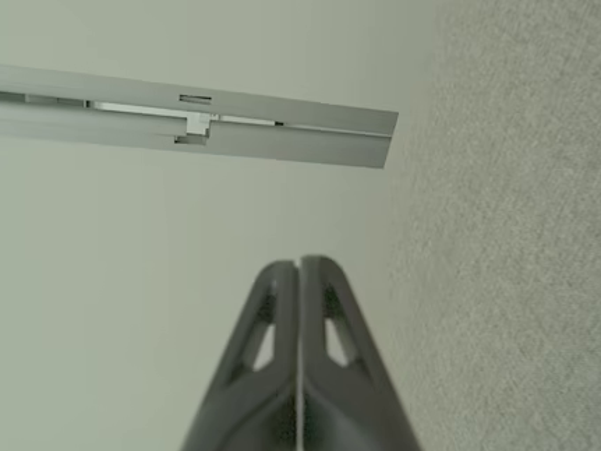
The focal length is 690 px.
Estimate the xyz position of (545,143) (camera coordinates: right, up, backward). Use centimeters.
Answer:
(8.6, 2.9, -24.4)

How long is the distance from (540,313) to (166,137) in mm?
605

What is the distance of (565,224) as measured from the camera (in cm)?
23.0

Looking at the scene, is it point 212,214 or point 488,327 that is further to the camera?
point 212,214

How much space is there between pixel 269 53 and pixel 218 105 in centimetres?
8.2

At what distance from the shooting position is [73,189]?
0.803 metres

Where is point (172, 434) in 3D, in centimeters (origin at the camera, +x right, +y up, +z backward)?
(-19.3, -31.4, -102.6)

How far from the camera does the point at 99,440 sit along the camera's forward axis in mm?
1029

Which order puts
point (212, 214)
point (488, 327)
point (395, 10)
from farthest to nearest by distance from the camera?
point (212, 214) → point (395, 10) → point (488, 327)

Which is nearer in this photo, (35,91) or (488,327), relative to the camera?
(488,327)

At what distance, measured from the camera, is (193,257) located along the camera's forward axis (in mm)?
872

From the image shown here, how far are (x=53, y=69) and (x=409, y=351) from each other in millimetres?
543

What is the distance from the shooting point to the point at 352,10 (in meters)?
0.725

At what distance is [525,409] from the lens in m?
0.244

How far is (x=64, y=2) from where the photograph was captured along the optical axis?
0.689 meters

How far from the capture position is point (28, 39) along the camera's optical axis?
70.4 centimetres

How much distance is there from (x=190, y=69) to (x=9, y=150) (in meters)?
0.228

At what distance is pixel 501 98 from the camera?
0.926ft

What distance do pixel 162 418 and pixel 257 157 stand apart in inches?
17.80

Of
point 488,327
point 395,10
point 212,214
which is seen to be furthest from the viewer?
point 212,214

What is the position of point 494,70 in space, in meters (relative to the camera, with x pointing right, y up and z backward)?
(0.081, 0.065, -0.291)
